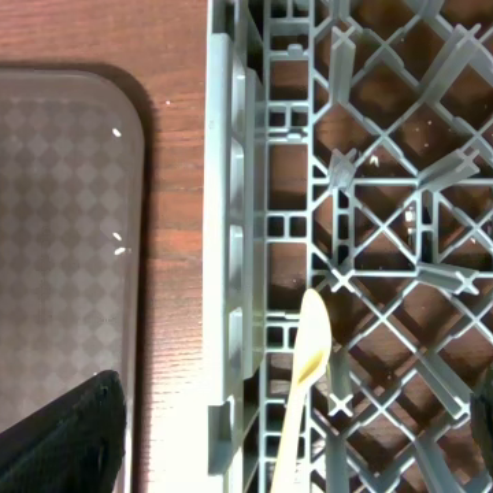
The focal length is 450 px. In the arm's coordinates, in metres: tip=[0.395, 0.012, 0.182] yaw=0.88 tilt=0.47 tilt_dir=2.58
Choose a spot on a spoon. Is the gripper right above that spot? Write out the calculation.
Spoon: at (314, 326)
Where the gripper would land: (312, 318)
Gap right in the picture: about 0.000 m
Gap up in the picture: about -0.005 m
Picture right, in the arm's axes = (cos(yaw), sin(yaw)) = (cos(0.88), sin(0.88)) = (0.637, 0.771)
Picture up, in the arm's axes = (-sin(yaw), cos(yaw)) = (-0.771, 0.637)
Move = gap right * picture right + gap up * picture up = 0.000 * (0.637, 0.771) + (-0.005) * (-0.771, 0.637) = (0.004, -0.003) m
Target = tip + move = (0.395, 0.012) + (0.004, -0.003) = (0.399, 0.009) m
Length of the move = sqrt(0.004^2 + (-0.003)^2) = 0.005 m
Lined up (within 0.02 m)? 0.005 < 0.02, so yes
